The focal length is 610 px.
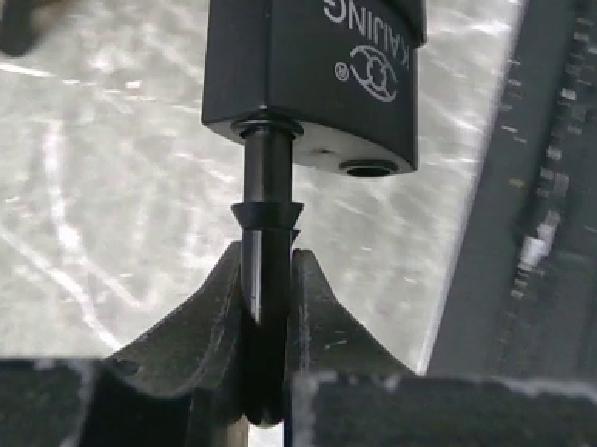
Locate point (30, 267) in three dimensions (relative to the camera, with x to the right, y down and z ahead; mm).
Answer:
(-197, 32, 444)

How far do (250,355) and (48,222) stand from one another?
40.7cm

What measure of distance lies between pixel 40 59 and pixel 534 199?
15.24 inches

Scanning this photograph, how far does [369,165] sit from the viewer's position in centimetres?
13.2

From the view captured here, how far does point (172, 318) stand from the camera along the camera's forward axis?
0.098 m

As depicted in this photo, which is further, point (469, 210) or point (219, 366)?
point (469, 210)

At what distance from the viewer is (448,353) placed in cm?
35.8

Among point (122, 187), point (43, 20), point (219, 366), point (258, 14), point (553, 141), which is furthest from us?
point (43, 20)

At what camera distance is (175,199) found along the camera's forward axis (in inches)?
16.61

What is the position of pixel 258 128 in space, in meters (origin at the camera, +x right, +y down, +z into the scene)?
(-0.007, -0.016, 0.103)

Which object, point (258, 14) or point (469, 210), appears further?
point (469, 210)

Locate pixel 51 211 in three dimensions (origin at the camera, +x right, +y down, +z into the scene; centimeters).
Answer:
(-18.3, -0.9, 44.9)

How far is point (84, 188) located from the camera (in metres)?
0.444

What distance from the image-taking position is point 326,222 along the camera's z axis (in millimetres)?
389

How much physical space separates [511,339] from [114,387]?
343 mm

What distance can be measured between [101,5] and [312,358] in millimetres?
463

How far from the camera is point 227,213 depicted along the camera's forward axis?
1.341 feet

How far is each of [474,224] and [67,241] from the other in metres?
0.285

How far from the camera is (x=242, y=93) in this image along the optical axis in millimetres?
99

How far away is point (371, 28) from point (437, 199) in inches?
10.63

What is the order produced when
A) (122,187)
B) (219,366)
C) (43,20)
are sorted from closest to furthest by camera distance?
(219,366)
(122,187)
(43,20)

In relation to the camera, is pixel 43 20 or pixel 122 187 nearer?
pixel 122 187

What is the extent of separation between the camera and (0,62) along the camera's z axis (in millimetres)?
490
